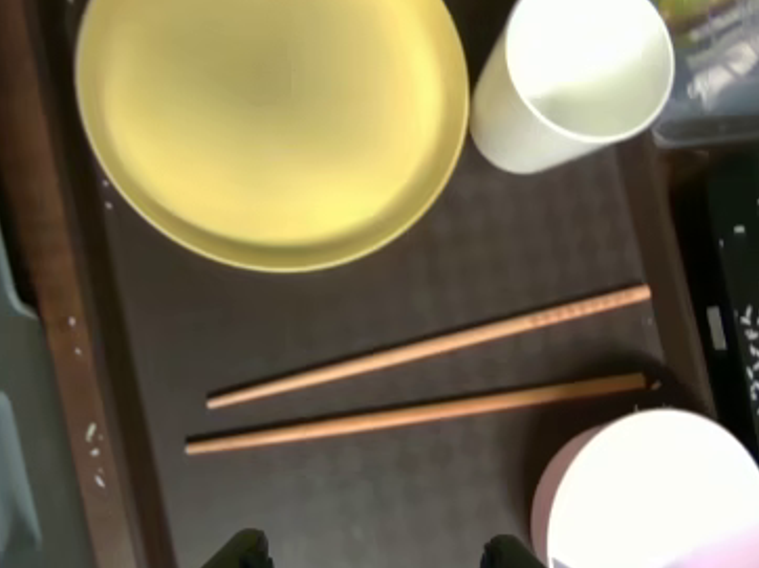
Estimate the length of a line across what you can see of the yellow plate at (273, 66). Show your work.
True span ≈ 18.2 cm
Edge pixels: (80, 110), (466, 110)
Span in pixels = 466 - 80 = 386 px
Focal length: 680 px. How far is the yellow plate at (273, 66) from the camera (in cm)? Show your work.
Depth = focal length × true span / span in pixels = 680 × 18.2 / 386 = 32.1 cm
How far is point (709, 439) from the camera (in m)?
0.328
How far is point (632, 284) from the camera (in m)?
0.373
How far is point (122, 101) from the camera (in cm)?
31.7
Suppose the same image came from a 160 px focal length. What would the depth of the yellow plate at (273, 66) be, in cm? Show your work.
Depth = focal length × true span / span in pixels = 160 × 18.2 / 386 = 7.5 cm
